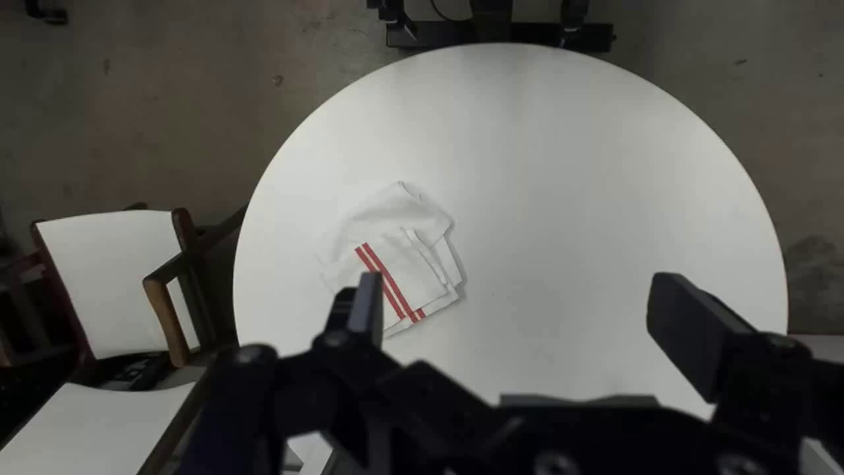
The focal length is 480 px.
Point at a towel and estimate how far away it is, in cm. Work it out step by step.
Position in the image: (409, 263)
Opposite edges: (350, 216), (449, 304)
Apparent span = √((449 − 350)² + (304 − 216)²) = 132 px
Real span ≈ 22.0 cm
Distance = focal length × real span ÷ apparent span = 480 × 22.0 ÷ 132 = 80.0 cm
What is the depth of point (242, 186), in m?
1.78
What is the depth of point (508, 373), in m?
0.82
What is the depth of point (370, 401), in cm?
9.6
